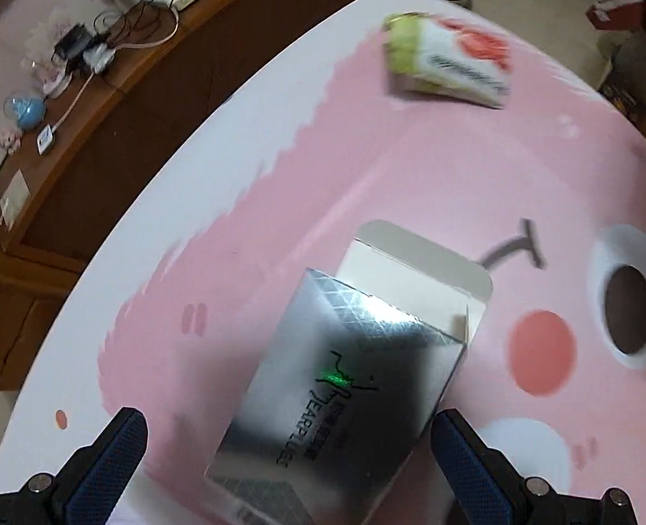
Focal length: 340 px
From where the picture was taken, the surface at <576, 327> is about 0.113 meters away.
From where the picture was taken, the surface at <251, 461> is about 0.101 meters away.
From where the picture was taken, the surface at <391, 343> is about 0.104 meters away.
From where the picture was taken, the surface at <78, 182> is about 0.723 meters away.
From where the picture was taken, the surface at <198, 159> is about 0.163 meters away.
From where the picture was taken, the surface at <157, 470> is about 0.126 meters away.
